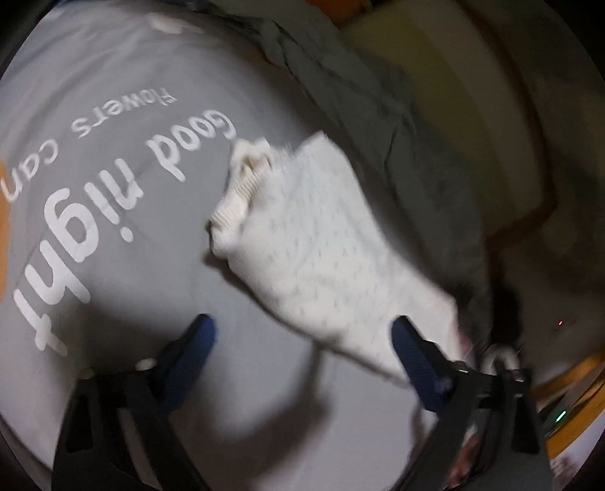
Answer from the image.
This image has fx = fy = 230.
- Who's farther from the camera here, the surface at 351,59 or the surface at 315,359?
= surface at 351,59
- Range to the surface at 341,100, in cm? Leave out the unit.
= 49.5
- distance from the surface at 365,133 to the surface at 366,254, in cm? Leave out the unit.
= 43.2
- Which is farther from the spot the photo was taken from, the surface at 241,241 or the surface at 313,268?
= surface at 313,268
